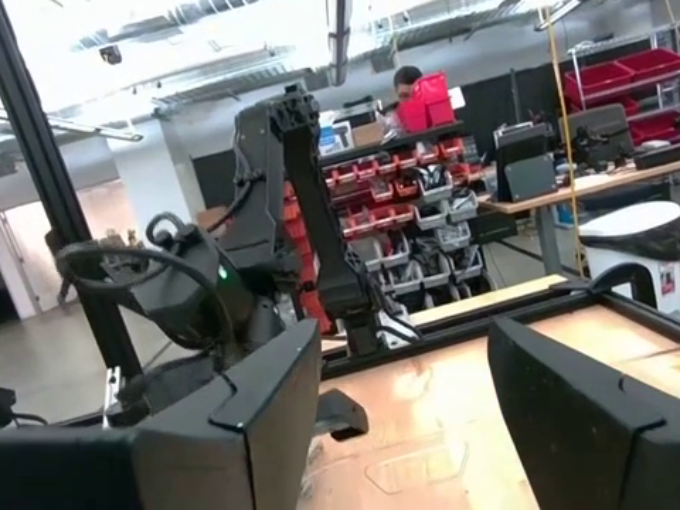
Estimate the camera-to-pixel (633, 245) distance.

1.96 meters

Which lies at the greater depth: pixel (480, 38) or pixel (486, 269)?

Pixel (480, 38)

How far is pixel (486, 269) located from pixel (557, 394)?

2.44 meters

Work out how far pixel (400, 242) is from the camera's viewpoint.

2.44 meters

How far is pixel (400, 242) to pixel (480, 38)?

3.39 meters

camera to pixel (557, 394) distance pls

0.07 meters

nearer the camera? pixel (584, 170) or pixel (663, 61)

Pixel (584, 170)

